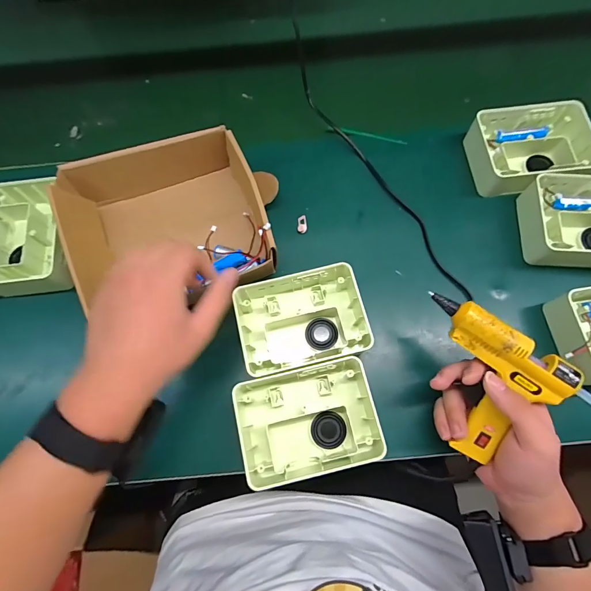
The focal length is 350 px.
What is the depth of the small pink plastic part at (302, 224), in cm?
46.8
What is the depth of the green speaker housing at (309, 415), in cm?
37.3
